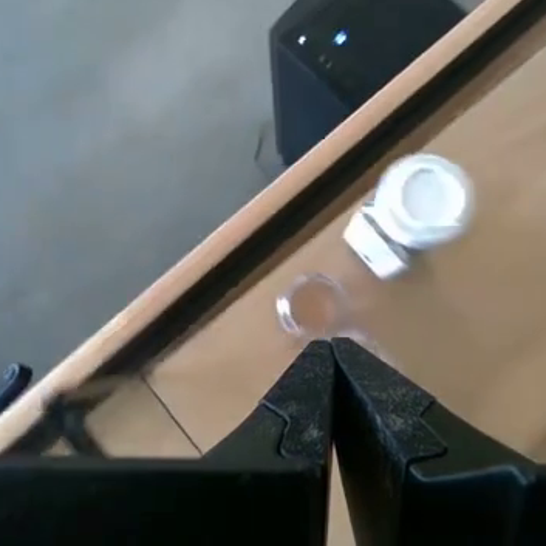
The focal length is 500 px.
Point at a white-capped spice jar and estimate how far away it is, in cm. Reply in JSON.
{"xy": [415, 217], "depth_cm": 24.1}
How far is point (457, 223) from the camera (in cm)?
23.9
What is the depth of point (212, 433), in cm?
33.3
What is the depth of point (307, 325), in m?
0.285
